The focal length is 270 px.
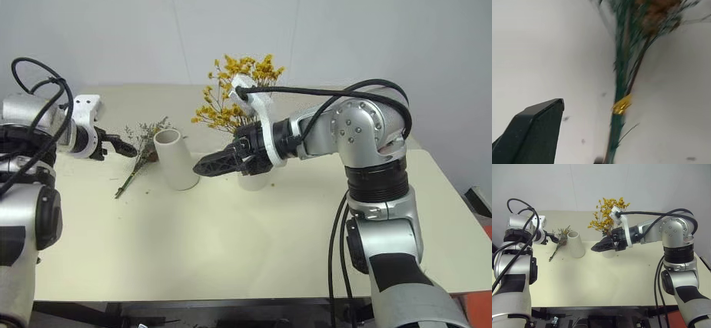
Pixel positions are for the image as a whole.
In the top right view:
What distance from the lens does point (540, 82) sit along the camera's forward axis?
8.57 inches

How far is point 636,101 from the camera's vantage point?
8.26 inches

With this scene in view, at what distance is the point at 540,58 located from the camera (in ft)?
0.723

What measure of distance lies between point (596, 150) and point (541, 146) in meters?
0.132

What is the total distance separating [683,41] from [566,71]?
9.8 centimetres

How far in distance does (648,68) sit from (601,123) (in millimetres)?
58

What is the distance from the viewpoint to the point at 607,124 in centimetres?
20.9

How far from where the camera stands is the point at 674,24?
20.9cm

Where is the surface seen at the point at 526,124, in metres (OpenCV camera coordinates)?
(-0.021, 0.012, 0.076)

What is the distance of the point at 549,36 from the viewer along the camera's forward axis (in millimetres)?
222

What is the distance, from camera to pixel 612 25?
0.219m

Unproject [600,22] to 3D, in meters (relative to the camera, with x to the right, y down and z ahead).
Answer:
(0.000, -0.048, 0.219)

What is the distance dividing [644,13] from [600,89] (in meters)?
0.068

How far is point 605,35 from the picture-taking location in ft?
0.714
